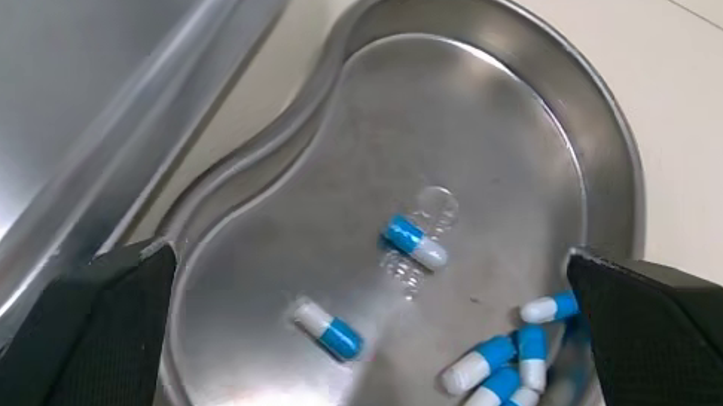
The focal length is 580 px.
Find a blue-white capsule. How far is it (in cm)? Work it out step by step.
Pixel: (403, 234)
Edge pixels: (388, 224), (444, 264)
Apparent span = √((444 - 388)² + (264 - 224)²) = 69 px
Actual span ≈ 2.1 cm
Distance = focal length × actual span / apparent span = 580 × 2.1 / 69 = 17.7 cm
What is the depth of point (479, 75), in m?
0.213
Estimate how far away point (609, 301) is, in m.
0.090
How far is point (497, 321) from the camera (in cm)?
17.5
